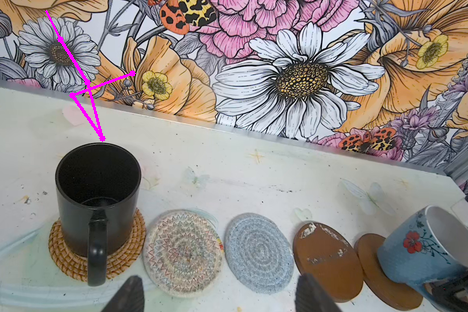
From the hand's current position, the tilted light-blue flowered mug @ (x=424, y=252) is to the right.
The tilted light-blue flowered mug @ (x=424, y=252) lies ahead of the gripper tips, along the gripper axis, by 17.7 cm.
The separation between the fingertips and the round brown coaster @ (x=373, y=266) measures 41.9 cm.
